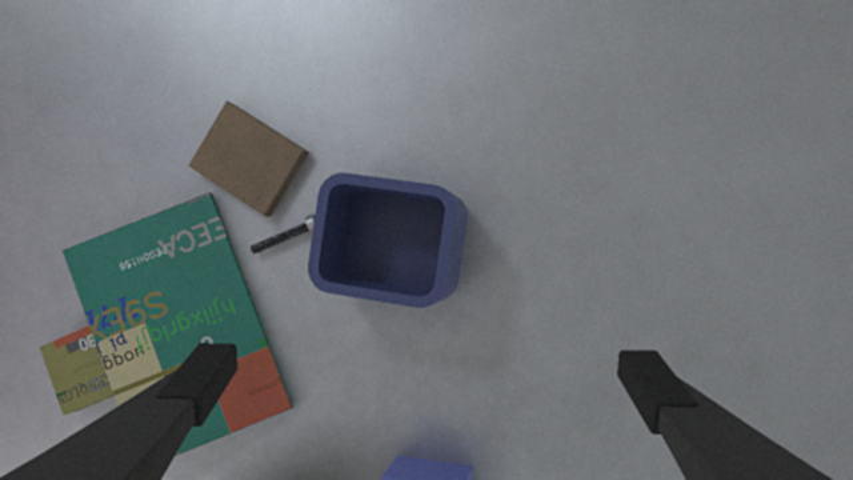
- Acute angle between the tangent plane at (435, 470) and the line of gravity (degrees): 0°
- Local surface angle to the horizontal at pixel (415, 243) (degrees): 0°
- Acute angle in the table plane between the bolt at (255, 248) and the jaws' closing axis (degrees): 23°
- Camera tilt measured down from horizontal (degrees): 80°
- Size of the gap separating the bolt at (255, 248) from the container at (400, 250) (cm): 1.1 centimeters
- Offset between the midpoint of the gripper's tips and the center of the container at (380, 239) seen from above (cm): 6.5 centimeters
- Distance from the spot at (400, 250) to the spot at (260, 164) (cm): 9.6 centimeters
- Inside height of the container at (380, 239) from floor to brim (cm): 4.7 centimeters
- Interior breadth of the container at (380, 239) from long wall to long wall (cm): 5.1 centimeters
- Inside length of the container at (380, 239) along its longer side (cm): 6.1 centimeters
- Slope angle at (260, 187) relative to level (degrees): 0°
